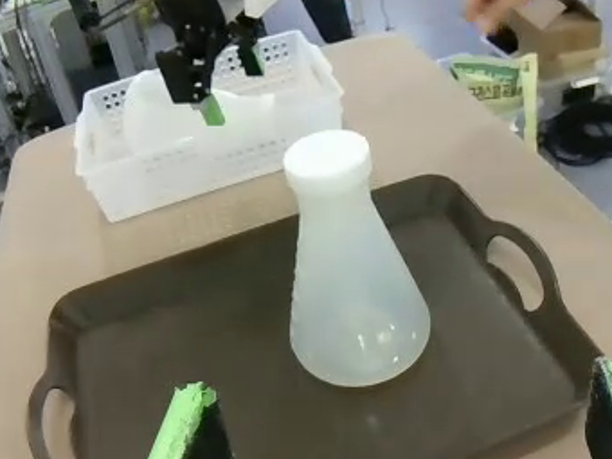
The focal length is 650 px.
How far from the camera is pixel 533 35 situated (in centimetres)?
215.4

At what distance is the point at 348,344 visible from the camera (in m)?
0.426

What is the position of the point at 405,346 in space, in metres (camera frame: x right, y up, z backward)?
(0.068, -0.081, -0.440)

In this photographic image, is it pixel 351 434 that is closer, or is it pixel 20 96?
pixel 351 434

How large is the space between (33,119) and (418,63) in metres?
2.290

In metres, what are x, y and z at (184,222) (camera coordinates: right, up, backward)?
(-0.125, 0.008, -0.663)

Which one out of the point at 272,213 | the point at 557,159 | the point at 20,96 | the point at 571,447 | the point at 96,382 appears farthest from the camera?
the point at 20,96

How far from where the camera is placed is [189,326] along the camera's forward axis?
541 mm

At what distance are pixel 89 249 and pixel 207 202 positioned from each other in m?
0.136

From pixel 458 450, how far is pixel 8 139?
250.8cm

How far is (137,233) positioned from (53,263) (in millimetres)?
98

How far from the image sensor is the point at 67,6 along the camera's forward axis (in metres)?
2.191

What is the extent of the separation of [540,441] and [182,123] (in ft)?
1.672

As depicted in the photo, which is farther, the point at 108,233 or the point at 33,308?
the point at 108,233

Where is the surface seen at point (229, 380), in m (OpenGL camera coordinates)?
(-0.060, -0.115, -0.487)

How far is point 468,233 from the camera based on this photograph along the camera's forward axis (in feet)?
1.820

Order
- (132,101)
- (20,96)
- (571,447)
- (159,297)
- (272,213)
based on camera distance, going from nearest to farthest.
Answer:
(571,447) → (159,297) → (272,213) → (132,101) → (20,96)

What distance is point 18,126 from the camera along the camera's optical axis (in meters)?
2.528

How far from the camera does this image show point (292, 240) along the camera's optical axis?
58.4 centimetres

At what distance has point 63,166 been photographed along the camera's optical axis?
2.670 ft

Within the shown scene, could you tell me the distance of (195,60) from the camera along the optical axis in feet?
2.009

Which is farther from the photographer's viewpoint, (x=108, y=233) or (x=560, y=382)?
(x=108, y=233)

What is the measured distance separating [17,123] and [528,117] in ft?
6.553
